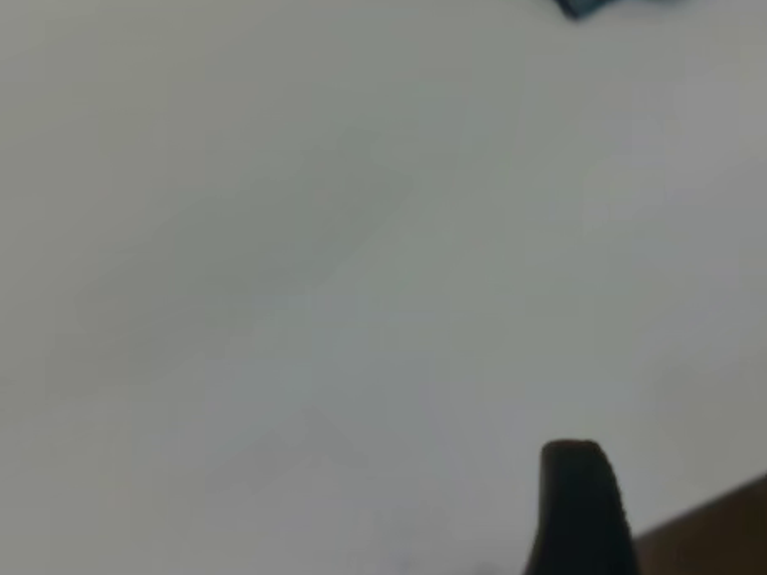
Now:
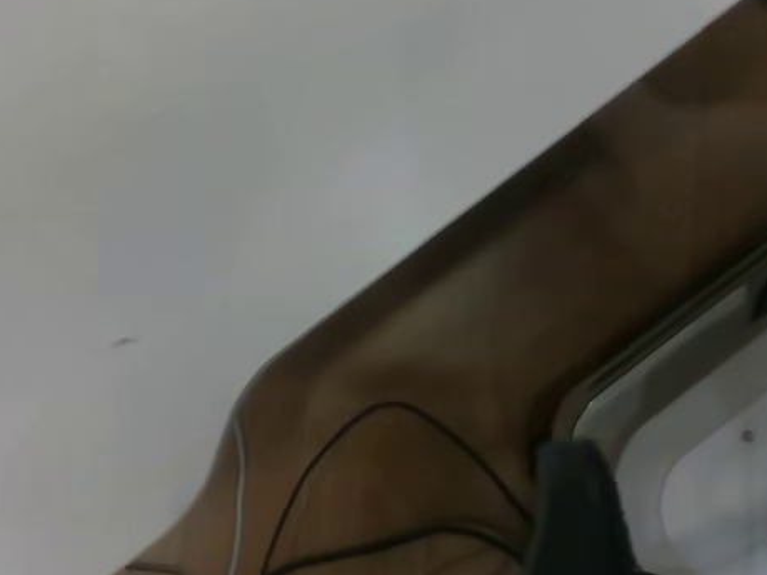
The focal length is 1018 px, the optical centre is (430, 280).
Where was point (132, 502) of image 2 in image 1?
out of view
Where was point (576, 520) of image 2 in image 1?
on the gripper
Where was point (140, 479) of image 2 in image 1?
out of view
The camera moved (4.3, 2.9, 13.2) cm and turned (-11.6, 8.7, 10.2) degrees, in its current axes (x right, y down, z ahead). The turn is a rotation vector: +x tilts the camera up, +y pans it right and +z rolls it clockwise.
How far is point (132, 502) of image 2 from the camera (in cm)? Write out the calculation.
Same point in image 1: out of view, so can't triangulate
Depth ≈ 37.1 cm
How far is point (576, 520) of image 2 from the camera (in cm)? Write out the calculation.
Same point in image 1: it moves with the camera, so can't triangulate
Depth ≈ 10.4 cm
